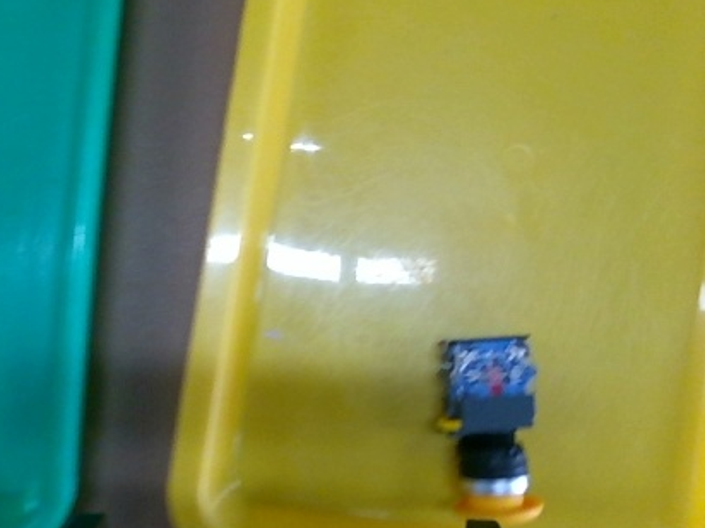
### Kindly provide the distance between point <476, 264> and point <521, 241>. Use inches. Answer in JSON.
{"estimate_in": 0.9}

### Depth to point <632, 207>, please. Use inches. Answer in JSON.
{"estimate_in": 12.6}

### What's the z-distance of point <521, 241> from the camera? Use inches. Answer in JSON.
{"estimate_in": 12.3}

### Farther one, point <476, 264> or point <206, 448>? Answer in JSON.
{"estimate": "point <476, 264>"}

